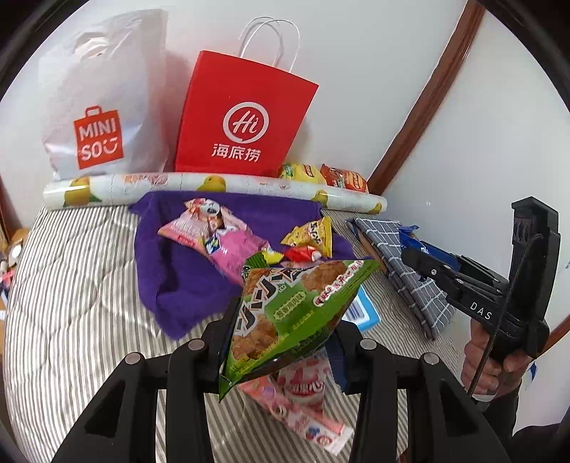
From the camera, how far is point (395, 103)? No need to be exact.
Approx. 0.52 m
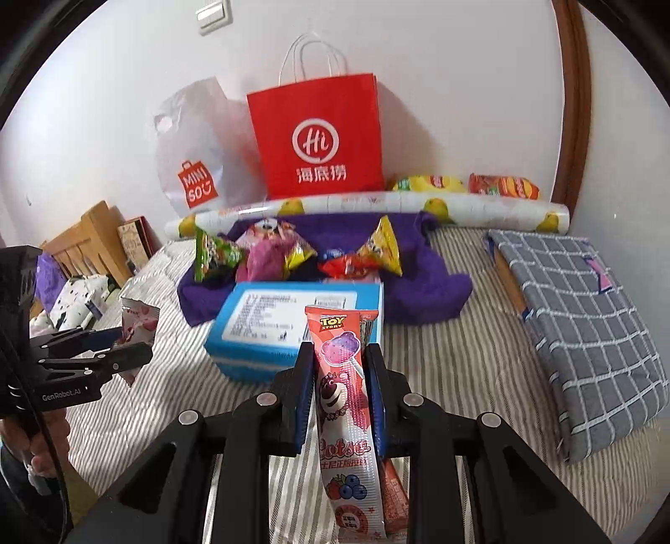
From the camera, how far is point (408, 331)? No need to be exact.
Approx. 0.27 m
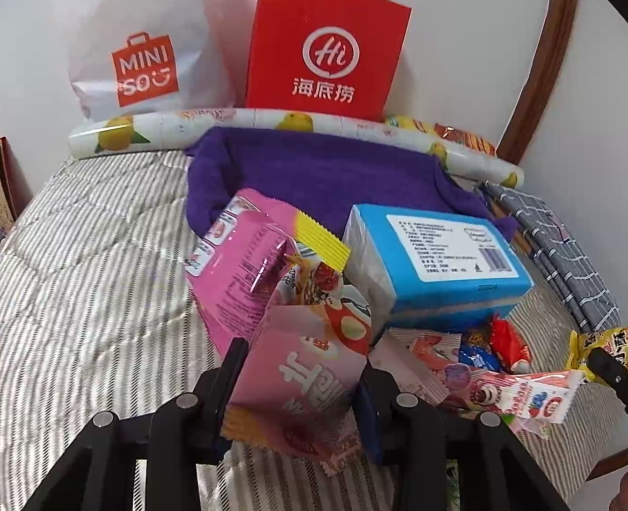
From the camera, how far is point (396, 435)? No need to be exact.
Approx. 0.07 m
